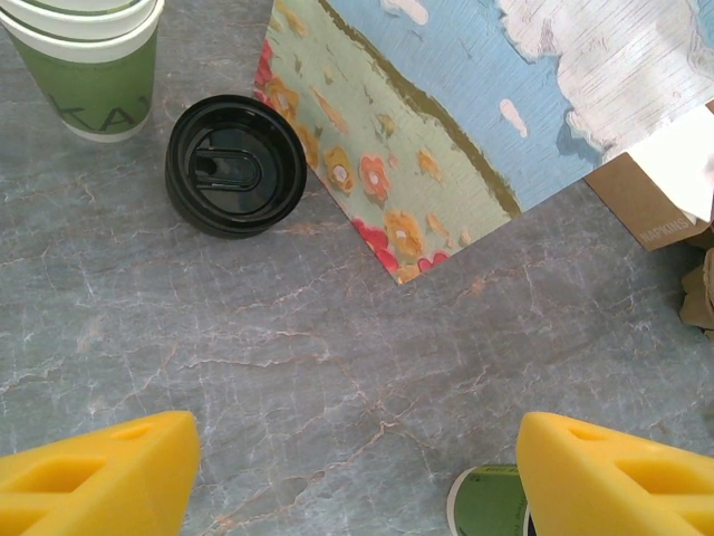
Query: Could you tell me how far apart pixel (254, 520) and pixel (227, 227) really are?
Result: approx. 0.188 m
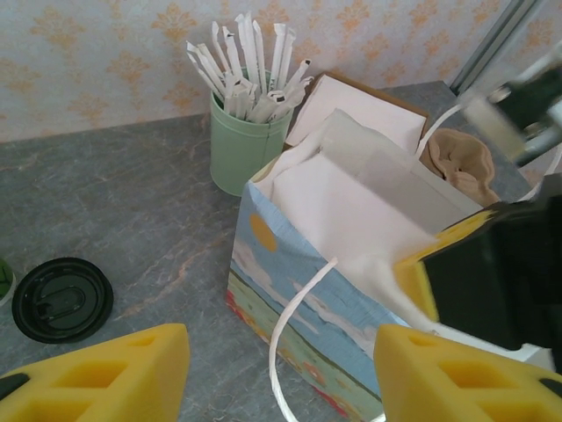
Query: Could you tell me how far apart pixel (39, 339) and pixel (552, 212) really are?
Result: approx. 0.428 m
